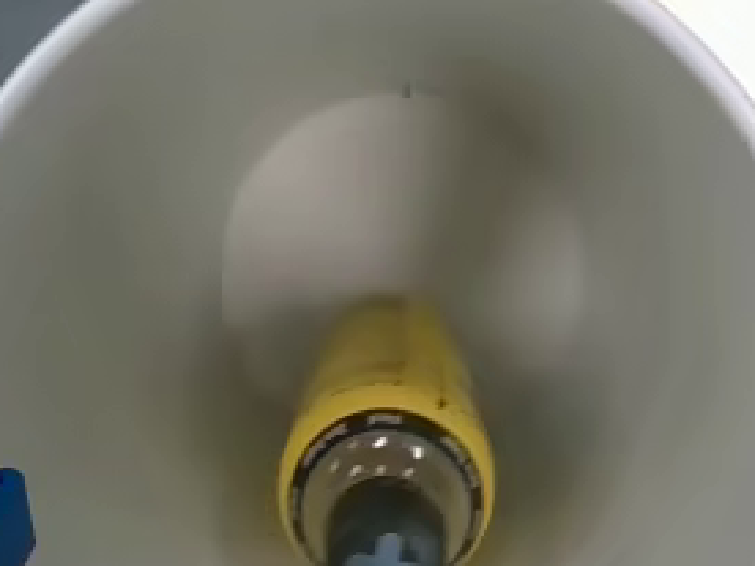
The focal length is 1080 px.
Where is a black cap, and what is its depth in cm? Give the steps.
Pixel: (378, 548)
Edge pixels: (326, 550), (444, 550)
Apparent size = 444 - 326 = 118 px
Real size ~ 2.8 cm
Distance from the camera = focal length * real size / apparent size = 1080 * 2.8 / 118 = 25.6 cm
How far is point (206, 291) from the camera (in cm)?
43.9
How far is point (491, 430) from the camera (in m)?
0.45
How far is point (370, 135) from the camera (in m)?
0.46
